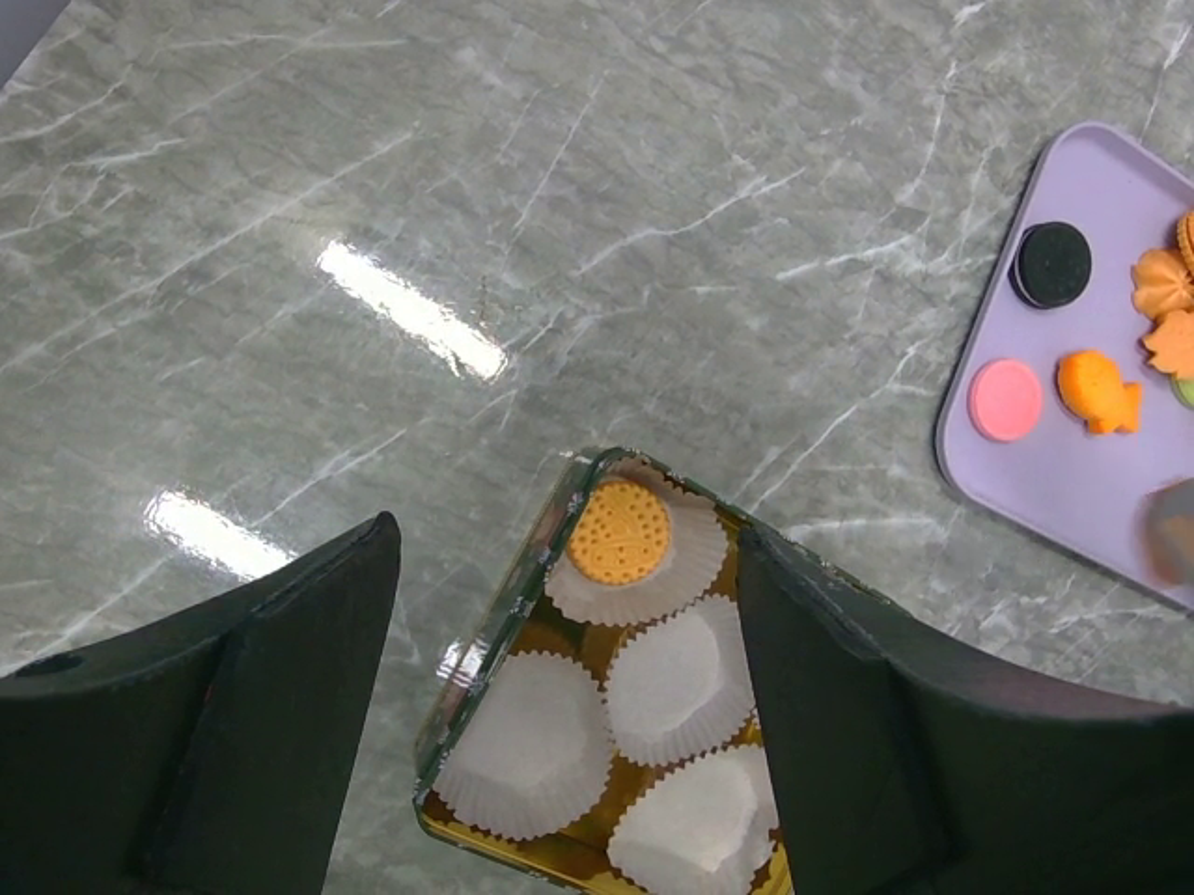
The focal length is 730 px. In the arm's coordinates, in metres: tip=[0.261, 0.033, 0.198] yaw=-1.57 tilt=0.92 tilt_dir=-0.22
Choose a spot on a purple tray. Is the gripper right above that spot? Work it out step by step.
Purple tray: pixel (1075, 485)
Where the gripper would land: (470, 492)
Gap right in the picture ~ 0.338 m
Gap up in the picture ~ 0.005 m
Picture right, in the arm's axes = (cos(yaw), sin(yaw)) = (cos(-1.57), sin(-1.57)) = (0.001, -1.000)
Picture up, in the arm's axes = (-sin(yaw), cos(yaw)) = (1.000, 0.001)
Move = gap right * picture right + gap up * picture up = 0.338 * (0.001, -1.000) + 0.005 * (1.000, 0.001) = (0.005, -0.338) m
Goal = tip + move = (0.261, 0.033) + (0.005, -0.338) = (0.266, -0.305) m
Distance to move = sqrt(0.005**2 + (-0.338)**2) = 0.338 m
Lined up (within 0.02 m)? 0.338 >= 0.02, so no
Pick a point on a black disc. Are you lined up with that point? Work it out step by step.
Black disc: pixel (1051, 271)
Where the gripper would land: (470, 492)
Gap right in the picture ~ 0.303 m
Gap up in the picture ~ 0.121 m
Picture right, in the arm's axes = (cos(yaw), sin(yaw)) = (cos(-1.57), sin(-1.57)) = (0.001, -1.000)
Picture up, in the arm's axes = (-sin(yaw), cos(yaw)) = (1.000, 0.001)
Move = gap right * picture right + gap up * picture up = 0.303 * (0.001, -1.000) + 0.121 * (1.000, 0.001) = (0.121, -0.303) m
Goal = tip + move = (0.261, 0.033) + (0.121, -0.303) = (0.382, -0.270) m
Distance to move = sqrt(0.121**2 + (-0.303)**2) = 0.326 m
Lined up (within 0.02 m)? 0.326 >= 0.02, so no
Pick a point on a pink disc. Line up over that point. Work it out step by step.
Pink disc: pixel (1004, 390)
Where the gripper would land: (470, 492)
Gap right in the picture ~ 0.281 m
Gap up in the picture ~ 0.056 m
Picture right, in the arm's axes = (cos(yaw), sin(yaw)) = (cos(-1.57), sin(-1.57)) = (0.001, -1.000)
Picture up, in the arm's axes = (-sin(yaw), cos(yaw)) = (1.000, 0.001)
Move = gap right * picture right + gap up * picture up = 0.281 * (0.001, -1.000) + 0.056 * (1.000, 0.001) = (0.056, -0.281) m
Goal = tip + move = (0.261, 0.033) + (0.056, -0.281) = (0.317, -0.248) m
Distance to move = sqrt(0.056**2 + (-0.281)**2) = 0.287 m
Lined up to begin with (within 0.02 m)? 0.287 >= 0.02, so no
